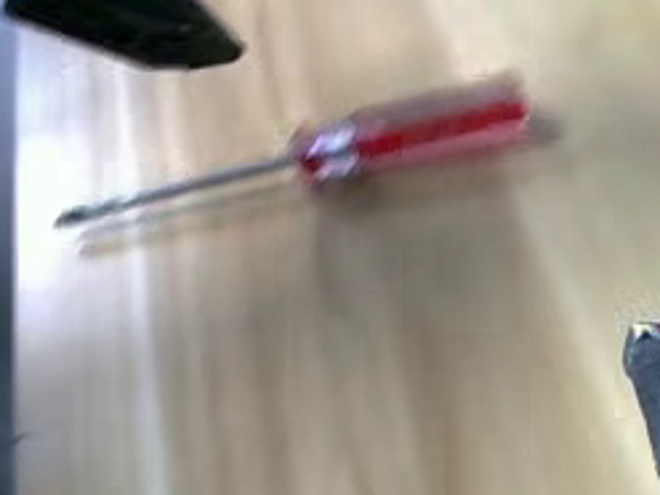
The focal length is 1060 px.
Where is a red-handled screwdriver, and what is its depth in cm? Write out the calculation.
Pixel: (488, 115)
Opposite edges: (60, 215), (529, 106)
Size in pixels = √((529 - 60)² + (215 - 106)²) = 481 px
Physical size ≈ 18.2 cm
Depth = focal length × physical size / size in pixels = 1060 × 18.2 / 481 = 40.1 cm
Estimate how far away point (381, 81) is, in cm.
42.0
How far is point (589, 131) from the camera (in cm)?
37.4
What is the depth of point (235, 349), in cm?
36.2
